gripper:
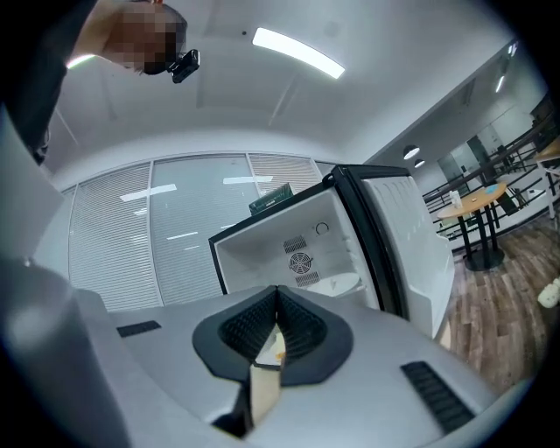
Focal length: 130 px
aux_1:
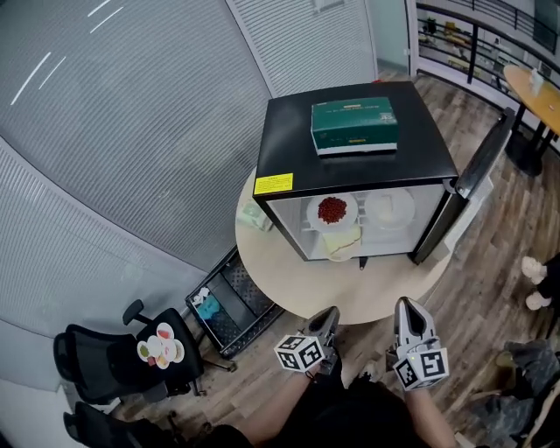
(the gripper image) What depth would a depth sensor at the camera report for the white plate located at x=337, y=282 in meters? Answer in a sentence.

Relative to the camera, the white plate located at x=337, y=282 sits at a depth of 0.33 m.

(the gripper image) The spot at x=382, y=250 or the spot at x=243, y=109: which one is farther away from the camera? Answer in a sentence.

Between the spot at x=243, y=109 and the spot at x=382, y=250, the one that lies farther from the camera is the spot at x=243, y=109.

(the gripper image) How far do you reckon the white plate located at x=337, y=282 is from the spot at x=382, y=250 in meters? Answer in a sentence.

The distance separating the white plate located at x=337, y=282 and the spot at x=382, y=250 is roughly 0.18 m.

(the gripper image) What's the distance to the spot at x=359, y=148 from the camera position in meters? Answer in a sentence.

The camera's distance to the spot at x=359, y=148 comes out to 2.10 m.

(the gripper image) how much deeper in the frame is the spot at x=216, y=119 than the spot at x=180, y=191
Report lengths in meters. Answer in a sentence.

Behind the spot at x=180, y=191, at a greater camera distance, sits the spot at x=216, y=119, by 0.47 m.

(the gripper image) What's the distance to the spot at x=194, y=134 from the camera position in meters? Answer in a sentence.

The z-distance from the camera to the spot at x=194, y=134 is 1.36 m.

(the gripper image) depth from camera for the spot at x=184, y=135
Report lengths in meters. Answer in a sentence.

The distance between the lens and the spot at x=184, y=135 is 1.29 m.

